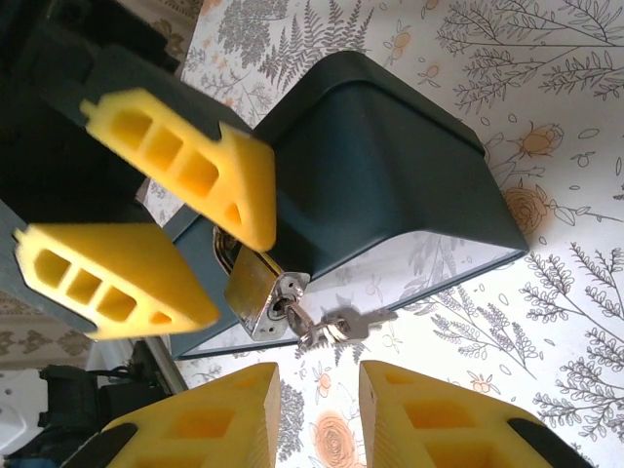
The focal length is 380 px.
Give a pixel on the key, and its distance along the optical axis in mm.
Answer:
(301,319), 134 mm

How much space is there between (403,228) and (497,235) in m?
0.08

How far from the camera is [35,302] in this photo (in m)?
0.12

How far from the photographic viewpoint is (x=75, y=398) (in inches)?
15.70

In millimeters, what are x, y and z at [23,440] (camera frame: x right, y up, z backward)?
(-274, -194, -355)

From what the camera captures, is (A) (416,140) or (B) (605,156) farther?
(B) (605,156)

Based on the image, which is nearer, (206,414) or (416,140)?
(206,414)

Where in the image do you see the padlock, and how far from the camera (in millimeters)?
(255, 287), 135 millimeters

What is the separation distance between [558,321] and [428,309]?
71mm

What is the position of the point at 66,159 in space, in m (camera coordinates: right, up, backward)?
(-0.088, 0.026, -0.134)

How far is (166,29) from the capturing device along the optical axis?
0.61 metres

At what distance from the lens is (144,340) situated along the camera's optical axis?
530 millimetres

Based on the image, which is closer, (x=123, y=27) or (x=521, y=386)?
(x=123, y=27)

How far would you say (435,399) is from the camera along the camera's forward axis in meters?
0.07

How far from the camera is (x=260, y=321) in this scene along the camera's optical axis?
0.432 ft

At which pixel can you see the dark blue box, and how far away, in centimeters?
(380, 166), 12.0 centimeters

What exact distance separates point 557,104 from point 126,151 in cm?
20.8

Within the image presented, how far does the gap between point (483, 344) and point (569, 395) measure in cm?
4.5

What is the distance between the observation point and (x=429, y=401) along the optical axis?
0.07 metres

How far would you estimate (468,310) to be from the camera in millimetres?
219
